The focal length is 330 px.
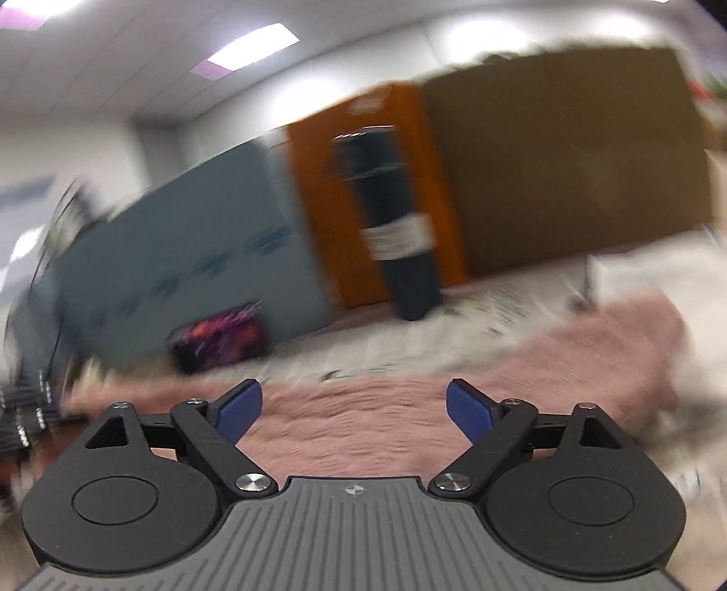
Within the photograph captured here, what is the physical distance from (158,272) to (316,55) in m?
4.017

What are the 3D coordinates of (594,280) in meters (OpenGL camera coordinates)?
(0.237, 0.019, -0.271)

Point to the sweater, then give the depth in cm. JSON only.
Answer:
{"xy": [409, 409], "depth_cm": 21.5}

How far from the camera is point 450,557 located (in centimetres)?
3.9

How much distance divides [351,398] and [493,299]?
21.2 cm

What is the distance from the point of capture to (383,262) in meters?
0.388

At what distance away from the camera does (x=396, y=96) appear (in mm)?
370

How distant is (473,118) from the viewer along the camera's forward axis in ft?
1.199

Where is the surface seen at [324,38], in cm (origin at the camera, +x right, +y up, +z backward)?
(-32.0, 288.1, -289.4)

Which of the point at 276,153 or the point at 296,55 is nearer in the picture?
the point at 276,153

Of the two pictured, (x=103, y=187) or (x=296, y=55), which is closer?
(x=103, y=187)

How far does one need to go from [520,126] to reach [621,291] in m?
0.240

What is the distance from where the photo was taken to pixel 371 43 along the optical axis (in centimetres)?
306.9

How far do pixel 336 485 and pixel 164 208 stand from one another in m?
0.473

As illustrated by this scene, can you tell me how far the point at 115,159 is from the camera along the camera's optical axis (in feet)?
8.068

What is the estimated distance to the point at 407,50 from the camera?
9.962 feet

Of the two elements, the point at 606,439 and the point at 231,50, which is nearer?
the point at 606,439

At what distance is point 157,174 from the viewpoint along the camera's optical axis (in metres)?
3.021
